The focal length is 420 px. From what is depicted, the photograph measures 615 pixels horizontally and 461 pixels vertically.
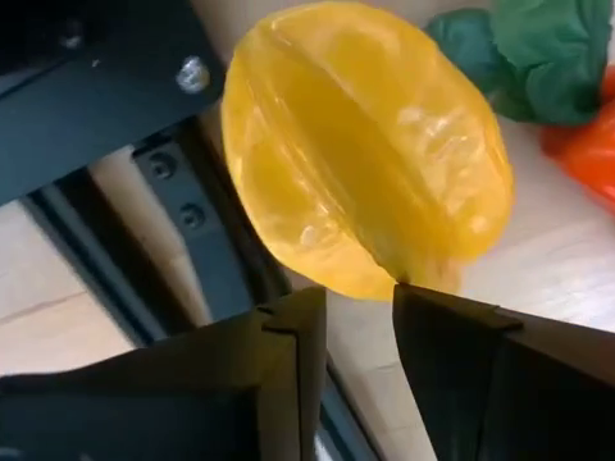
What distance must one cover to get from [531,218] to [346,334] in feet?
0.300

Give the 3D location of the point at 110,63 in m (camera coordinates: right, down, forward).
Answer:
(-0.061, -0.052, 0.129)

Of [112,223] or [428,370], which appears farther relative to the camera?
[112,223]

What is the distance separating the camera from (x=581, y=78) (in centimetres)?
12.1

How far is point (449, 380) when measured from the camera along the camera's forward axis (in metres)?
0.079

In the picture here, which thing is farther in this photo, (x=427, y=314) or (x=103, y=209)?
(x=103, y=209)

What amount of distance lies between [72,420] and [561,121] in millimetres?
144

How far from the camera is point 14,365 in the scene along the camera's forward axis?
8.40 inches

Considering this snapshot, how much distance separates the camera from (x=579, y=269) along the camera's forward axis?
16.6cm

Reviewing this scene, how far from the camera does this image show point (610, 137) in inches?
4.50

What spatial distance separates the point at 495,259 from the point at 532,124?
0.179 feet

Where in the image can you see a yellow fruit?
[365, 141]

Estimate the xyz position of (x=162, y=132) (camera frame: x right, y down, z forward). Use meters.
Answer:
(-0.049, -0.033, 0.140)

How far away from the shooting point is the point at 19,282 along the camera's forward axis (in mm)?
190

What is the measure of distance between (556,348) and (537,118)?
0.101 m

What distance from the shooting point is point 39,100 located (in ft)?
0.442

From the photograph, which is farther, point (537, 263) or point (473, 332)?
point (537, 263)

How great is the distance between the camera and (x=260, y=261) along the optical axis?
0.157 m
